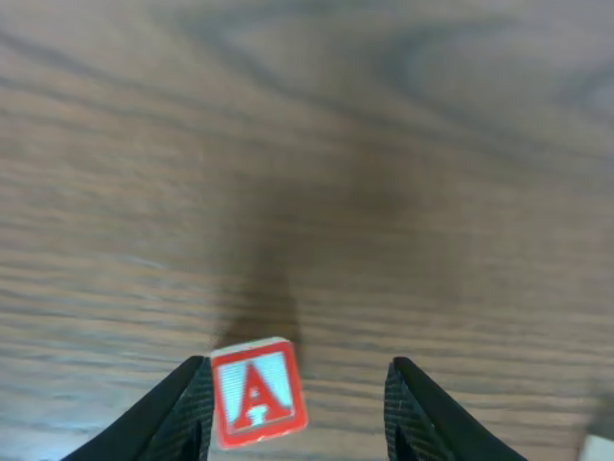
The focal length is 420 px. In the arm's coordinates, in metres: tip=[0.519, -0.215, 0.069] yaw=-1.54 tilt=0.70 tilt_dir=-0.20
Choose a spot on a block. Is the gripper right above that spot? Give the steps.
Block: pixel (256, 393)
Where the gripper would land: (268, 361)
Offset right in the image ≈ -0.003 m
Offset up in the image ≈ -0.010 m
Image right, in the arm's axes = (cos(yaw), sin(yaw)) = (cos(-1.54), sin(-1.54)) = (0.031, -1.000)
Image up, in the arm's axes = (-sin(yaw), cos(yaw)) = (1.000, 0.031)
Move = offset right * image right + offset up * image up = -0.003 * (0.031, -1.000) + (-0.010) * (1.000, 0.031) = (-0.010, 0.003) m
Target = tip + move = (0.519, -0.215) + (-0.010, 0.003) = (0.509, -0.212) m
Distance to move = sqrt((-0.010)^2 + 0.003^2) = 0.010 m
Lined up (within 0.02 m)? 0.010 < 0.02, so yes
